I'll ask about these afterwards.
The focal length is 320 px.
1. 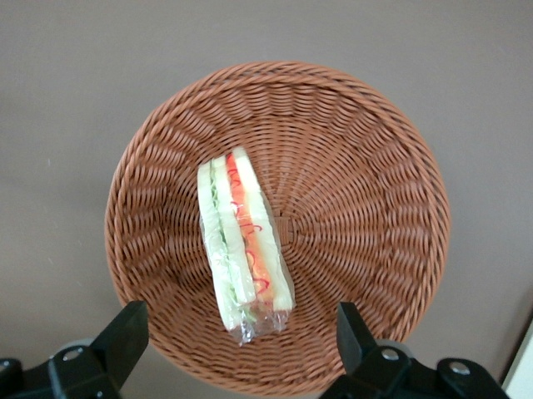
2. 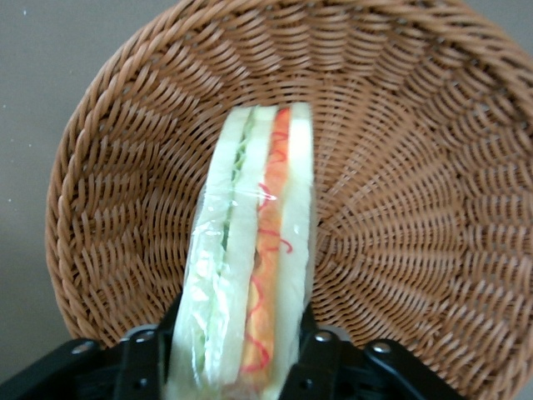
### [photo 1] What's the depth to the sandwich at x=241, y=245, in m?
About 0.241 m

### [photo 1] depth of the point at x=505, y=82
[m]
About 0.318 m

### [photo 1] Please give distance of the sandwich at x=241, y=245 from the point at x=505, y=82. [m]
About 0.306 m

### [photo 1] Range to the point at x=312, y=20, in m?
About 0.306 m

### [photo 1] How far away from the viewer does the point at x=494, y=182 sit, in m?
About 0.330 m

